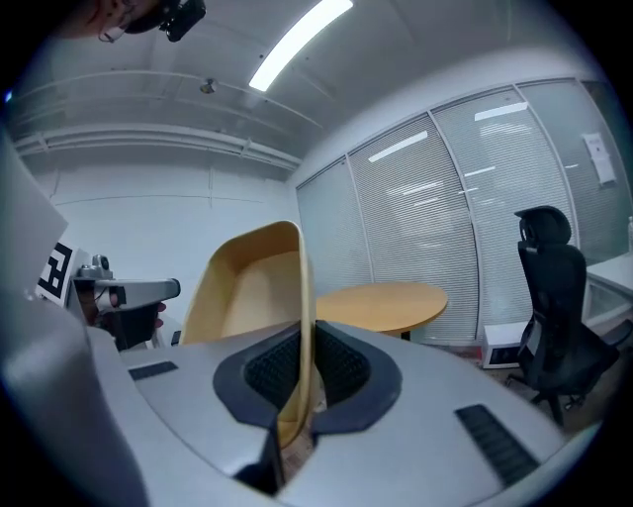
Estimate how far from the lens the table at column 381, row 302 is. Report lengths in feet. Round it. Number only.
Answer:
3
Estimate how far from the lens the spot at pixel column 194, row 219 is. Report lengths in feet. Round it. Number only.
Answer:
5
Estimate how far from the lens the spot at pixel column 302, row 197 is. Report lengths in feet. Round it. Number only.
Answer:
8
